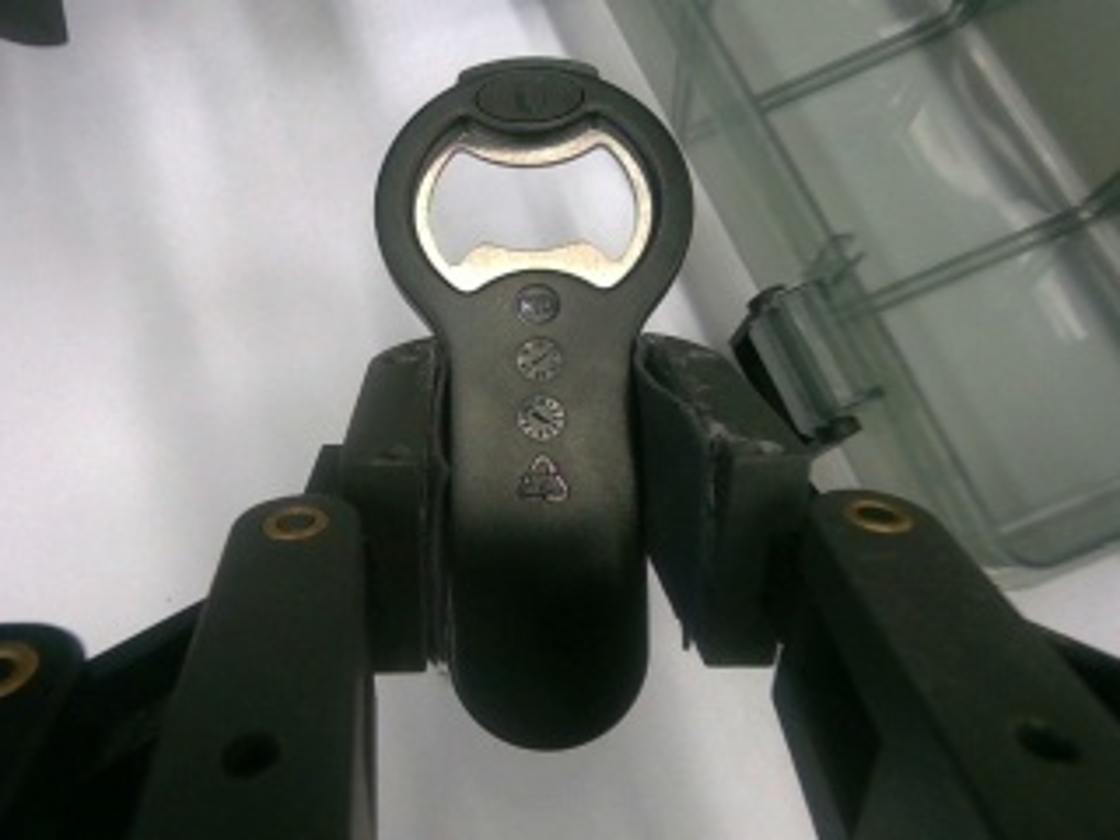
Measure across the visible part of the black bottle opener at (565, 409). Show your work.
Physical size ≈ 8.5 cm
Endpoints: (510, 64), (615, 721)
Apparent size = √((615 - 510)² + (721 - 64)²) = 665 px
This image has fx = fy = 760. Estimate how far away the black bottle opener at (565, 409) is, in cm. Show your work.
Depth = focal length · physical size / apparent size = 760 · 8.5 / 665 = 9.7 cm
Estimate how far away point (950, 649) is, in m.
0.06
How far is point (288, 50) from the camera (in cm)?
18.4
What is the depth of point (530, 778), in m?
0.14
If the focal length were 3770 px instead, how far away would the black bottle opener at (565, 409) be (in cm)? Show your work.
Depth = focal length · physical size / apparent size = 3770 · 8.5 / 665 = 48.2 cm
